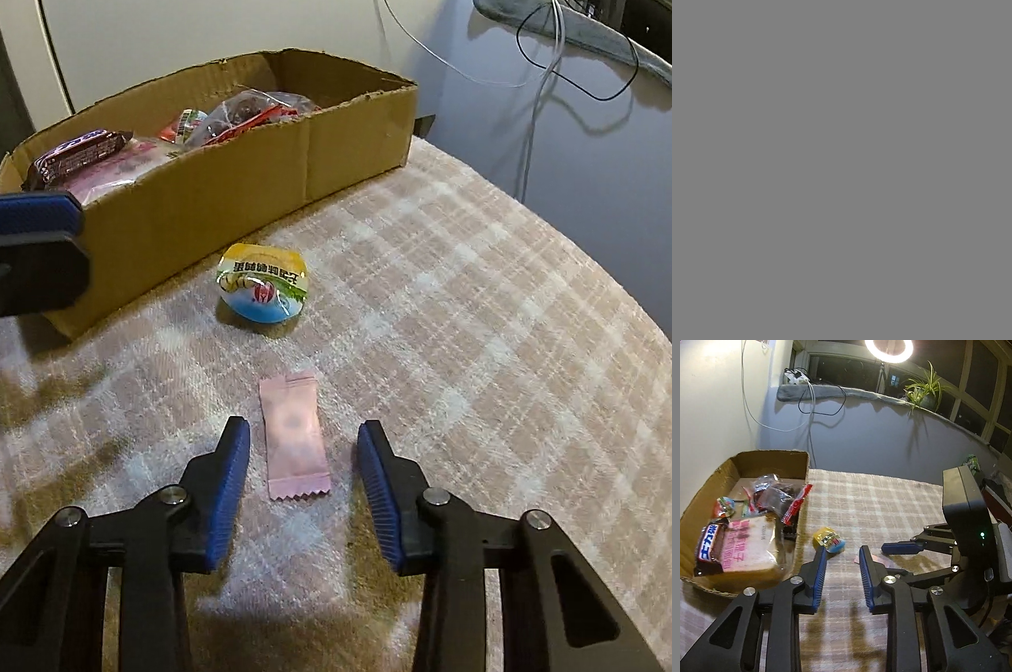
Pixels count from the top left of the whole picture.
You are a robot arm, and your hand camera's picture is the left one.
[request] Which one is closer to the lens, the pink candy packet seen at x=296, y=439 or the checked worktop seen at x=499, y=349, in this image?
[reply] the pink candy packet
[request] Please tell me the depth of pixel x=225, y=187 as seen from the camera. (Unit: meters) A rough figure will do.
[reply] 0.15 m
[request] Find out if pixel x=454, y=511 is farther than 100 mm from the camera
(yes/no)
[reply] no
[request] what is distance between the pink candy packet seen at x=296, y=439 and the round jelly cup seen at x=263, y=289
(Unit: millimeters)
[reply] 63 mm
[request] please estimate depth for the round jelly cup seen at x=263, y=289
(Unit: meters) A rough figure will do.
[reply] 0.15 m
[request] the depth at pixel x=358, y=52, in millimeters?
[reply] 392 mm
